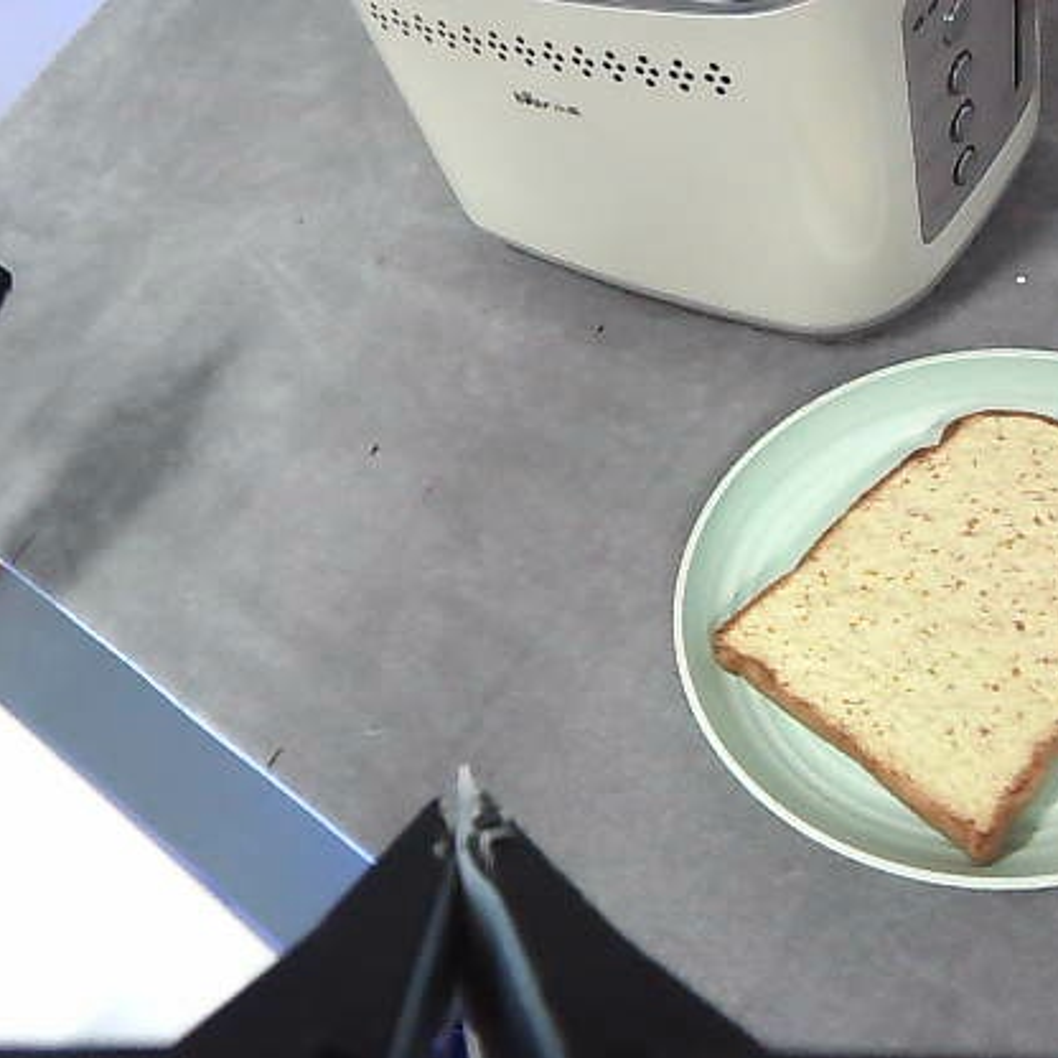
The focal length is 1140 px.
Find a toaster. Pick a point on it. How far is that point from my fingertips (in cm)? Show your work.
Where the fingertips would meet: at (461, 827), depth ~ 13.4 cm
Toaster: at (698, 130), depth ~ 39.1 cm
Ahead = object depth - fingertip depth = 39.1 - 13.4 = 25.7 cm
Right of the fingertips ~ 8.0 cm
Down from the fingertips ~ -18.8 cm
Straight-line distance = sqrt(ahead**2 + right**2 + down**2) = sqrt(25.7**2 + 8.0**2 + (-18.8)**2) = 32.8 cm
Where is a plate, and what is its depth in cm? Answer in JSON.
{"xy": [761, 509], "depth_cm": 44.2}
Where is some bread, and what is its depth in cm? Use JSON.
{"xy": [975, 619], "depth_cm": 38.3}
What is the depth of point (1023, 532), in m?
0.391
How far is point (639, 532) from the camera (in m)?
0.472
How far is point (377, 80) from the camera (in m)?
0.682
